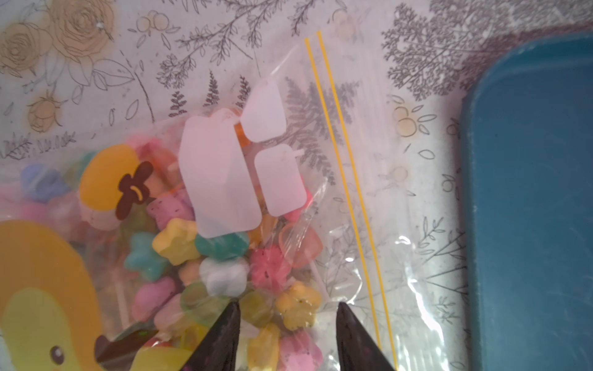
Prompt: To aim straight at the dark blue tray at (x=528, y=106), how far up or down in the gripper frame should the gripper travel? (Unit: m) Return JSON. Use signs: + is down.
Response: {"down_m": -0.077}

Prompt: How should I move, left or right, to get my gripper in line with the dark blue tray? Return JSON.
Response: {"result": "right"}

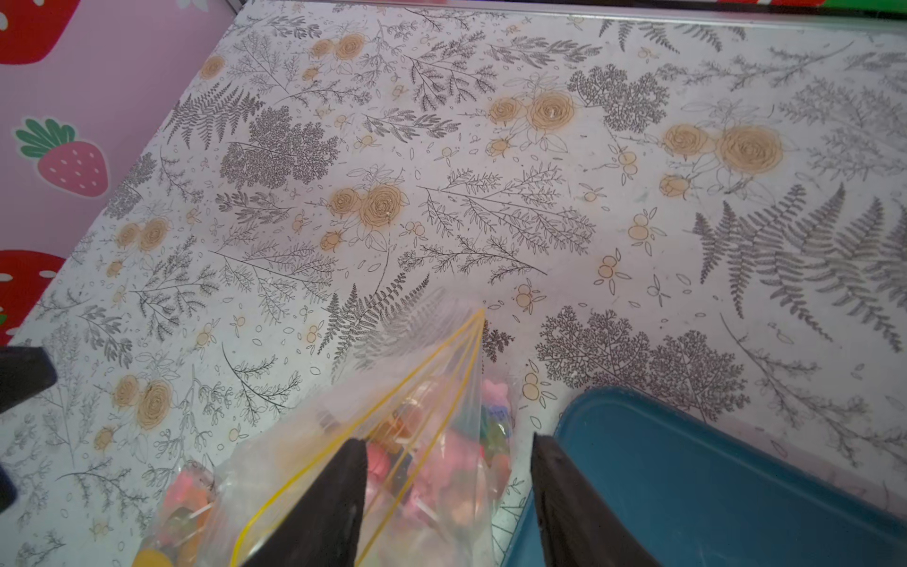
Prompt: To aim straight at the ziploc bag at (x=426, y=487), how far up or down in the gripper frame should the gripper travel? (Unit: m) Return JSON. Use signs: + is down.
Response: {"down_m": 0.098}

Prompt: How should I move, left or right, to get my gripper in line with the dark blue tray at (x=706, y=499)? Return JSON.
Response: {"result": "right"}

